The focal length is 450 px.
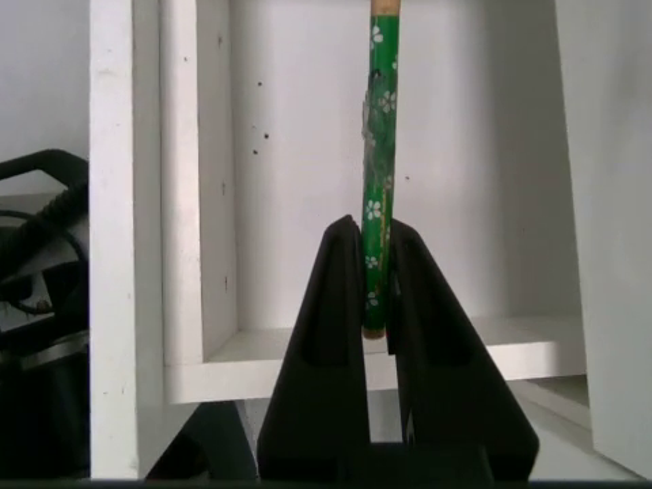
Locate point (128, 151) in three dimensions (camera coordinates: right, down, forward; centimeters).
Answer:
(-8.0, -3.8, 18.2)

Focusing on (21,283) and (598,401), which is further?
(21,283)

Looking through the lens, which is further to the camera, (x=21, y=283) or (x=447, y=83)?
(x=21, y=283)

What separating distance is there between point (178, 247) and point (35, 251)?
0.34 metres

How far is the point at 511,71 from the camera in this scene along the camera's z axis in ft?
1.20

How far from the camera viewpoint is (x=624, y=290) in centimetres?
15.6

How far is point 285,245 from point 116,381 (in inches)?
7.68

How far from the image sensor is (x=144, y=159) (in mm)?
195

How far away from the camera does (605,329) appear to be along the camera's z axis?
0.17 meters

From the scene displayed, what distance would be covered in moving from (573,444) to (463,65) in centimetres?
29.6

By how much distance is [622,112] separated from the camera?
15.4 centimetres

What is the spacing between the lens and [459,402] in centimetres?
7.6

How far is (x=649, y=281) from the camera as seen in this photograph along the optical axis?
144 mm

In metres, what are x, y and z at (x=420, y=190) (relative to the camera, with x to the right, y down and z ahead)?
(0.077, -0.043, 0.359)

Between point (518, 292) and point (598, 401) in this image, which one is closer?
point (598, 401)

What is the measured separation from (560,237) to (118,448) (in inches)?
13.48

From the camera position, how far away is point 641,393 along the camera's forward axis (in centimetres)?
15.0

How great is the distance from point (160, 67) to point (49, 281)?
1.191ft

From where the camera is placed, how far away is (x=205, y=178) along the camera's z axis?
0.779ft

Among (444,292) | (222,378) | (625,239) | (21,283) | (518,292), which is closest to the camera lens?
(444,292)

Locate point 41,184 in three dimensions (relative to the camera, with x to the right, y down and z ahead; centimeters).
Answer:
(-31.7, -6.7, 50.1)

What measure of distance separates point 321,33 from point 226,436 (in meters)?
0.39

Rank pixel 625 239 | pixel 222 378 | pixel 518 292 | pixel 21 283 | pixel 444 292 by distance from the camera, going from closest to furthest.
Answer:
1. pixel 444 292
2. pixel 625 239
3. pixel 222 378
4. pixel 518 292
5. pixel 21 283
